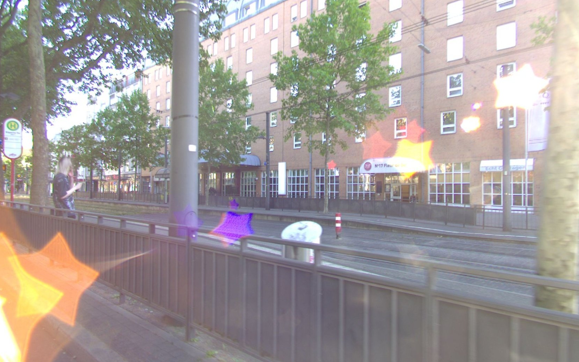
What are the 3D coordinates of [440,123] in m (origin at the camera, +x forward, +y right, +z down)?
(27.96, 11.89, -4.40)

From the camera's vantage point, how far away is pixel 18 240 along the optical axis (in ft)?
23.9

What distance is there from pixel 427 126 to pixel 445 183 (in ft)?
15.3

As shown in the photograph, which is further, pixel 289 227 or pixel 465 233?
pixel 289 227

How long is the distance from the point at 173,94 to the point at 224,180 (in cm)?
4354

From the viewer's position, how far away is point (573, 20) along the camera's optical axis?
1837mm

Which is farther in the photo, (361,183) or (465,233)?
(361,183)

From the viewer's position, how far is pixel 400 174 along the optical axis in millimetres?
30289

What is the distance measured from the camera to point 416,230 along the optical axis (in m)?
12.9

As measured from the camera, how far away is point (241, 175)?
146ft

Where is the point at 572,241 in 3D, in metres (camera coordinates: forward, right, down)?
(10.25, 8.10, 1.67)

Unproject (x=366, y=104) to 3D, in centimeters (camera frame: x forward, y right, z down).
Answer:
(1829, 401, -387)

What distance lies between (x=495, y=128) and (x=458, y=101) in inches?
131

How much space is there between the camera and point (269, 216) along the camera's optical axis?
59.5ft

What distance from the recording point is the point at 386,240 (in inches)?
431

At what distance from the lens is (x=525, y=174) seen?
2441cm

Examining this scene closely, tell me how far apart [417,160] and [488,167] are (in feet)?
16.8

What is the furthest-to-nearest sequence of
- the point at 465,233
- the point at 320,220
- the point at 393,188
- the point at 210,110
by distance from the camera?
1. the point at 393,188
2. the point at 210,110
3. the point at 320,220
4. the point at 465,233

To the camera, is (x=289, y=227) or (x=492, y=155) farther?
(x=492, y=155)

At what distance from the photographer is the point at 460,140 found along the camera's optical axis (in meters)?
26.9

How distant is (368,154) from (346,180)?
3.34 metres

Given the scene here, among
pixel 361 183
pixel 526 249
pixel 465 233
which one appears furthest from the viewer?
pixel 361 183

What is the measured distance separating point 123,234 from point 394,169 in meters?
21.9
